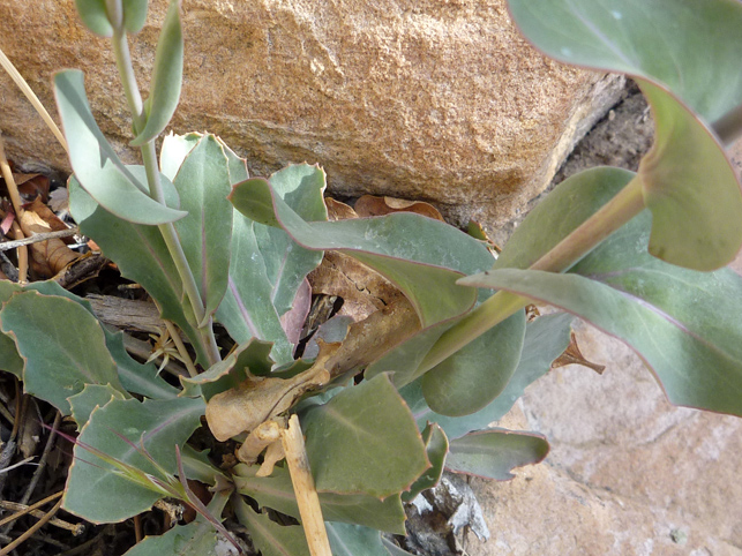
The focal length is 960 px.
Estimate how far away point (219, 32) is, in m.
0.249
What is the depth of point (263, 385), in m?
0.203
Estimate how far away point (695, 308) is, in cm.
17.9
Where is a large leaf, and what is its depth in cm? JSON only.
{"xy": [680, 321], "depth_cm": 17.8}
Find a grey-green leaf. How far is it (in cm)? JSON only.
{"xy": [207, 218], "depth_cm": 22.1}
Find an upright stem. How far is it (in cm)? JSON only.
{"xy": [546, 263], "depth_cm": 17.7}
